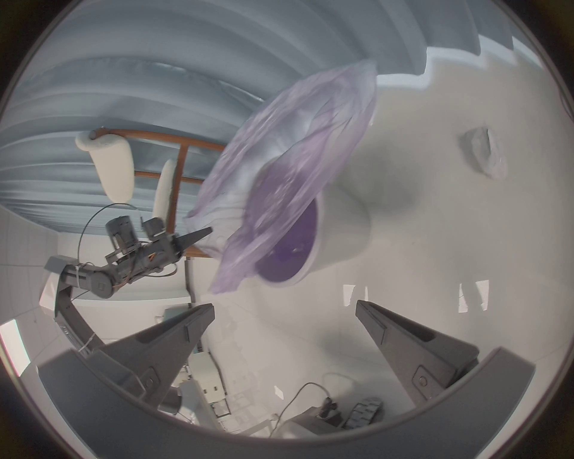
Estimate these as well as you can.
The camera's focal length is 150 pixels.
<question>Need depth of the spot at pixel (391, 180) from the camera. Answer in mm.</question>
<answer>311 millimetres</answer>
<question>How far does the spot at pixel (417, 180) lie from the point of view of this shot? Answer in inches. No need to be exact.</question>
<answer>10 inches</answer>
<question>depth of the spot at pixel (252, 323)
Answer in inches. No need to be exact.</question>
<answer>32 inches</answer>
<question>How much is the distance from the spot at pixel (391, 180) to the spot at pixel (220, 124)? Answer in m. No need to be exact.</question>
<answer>0.54 metres</answer>
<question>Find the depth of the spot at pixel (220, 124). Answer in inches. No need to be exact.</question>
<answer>17 inches</answer>
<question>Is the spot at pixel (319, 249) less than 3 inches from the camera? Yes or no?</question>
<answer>no</answer>
